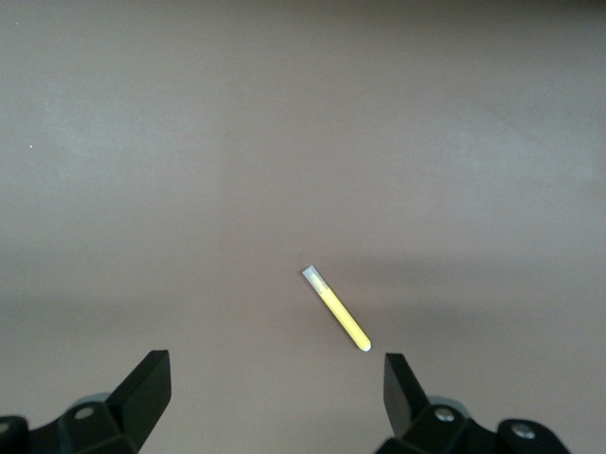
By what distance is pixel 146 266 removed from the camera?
17.38 inches

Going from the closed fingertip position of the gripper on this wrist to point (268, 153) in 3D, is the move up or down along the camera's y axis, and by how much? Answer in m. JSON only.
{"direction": "up", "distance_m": 0.150}

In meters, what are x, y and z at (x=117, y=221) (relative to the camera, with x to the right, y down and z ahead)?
(-0.223, -0.008, 0.433)

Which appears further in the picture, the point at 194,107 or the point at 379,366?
the point at 379,366

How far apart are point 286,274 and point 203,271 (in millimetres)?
102

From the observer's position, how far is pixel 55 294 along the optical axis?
17.13 inches

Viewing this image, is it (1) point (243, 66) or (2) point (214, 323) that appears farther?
(2) point (214, 323)

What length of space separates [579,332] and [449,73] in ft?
1.30

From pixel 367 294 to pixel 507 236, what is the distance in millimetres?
199

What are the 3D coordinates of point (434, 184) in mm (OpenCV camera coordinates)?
(163, -55, 463)

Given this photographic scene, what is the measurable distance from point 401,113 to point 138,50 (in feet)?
1.04

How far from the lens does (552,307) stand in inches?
19.48

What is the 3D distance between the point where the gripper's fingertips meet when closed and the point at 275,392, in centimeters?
34.5

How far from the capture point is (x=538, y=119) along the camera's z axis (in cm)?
46.7

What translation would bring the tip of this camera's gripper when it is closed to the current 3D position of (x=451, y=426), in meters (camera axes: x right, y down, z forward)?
(0.051, -0.005, -0.064)

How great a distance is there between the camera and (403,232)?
0.47 m

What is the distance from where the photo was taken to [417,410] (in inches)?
4.44

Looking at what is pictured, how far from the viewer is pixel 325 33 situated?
433 mm

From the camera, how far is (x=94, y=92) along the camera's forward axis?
41.7cm

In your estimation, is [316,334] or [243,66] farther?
[316,334]

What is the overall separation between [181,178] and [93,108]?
0.13 meters

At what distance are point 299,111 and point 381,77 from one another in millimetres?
108

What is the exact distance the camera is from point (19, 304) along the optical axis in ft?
1.42

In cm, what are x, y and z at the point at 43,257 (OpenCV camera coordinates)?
(-31.1, 3.5, 43.0)

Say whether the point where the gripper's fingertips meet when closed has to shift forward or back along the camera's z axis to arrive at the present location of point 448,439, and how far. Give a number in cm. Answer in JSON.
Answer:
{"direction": "back", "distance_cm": 6.9}
